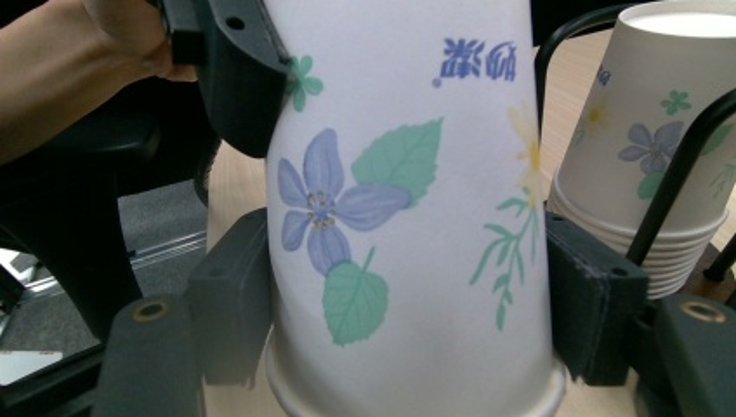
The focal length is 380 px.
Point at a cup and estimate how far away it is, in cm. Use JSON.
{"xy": [408, 216], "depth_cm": 6.2}
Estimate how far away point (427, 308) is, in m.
0.065
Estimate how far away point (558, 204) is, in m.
0.192
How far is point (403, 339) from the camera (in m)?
0.066
